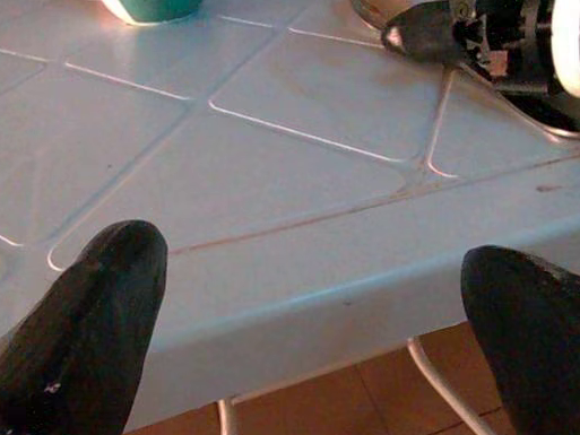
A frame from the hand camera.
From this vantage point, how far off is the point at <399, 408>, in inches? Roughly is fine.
34 in
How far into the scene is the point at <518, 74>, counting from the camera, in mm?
187 mm
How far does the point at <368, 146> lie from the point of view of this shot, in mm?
184 mm
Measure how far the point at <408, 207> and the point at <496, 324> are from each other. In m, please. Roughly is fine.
0.07 m
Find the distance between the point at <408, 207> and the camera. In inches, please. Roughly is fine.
6 in
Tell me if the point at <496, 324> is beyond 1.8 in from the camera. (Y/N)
Y
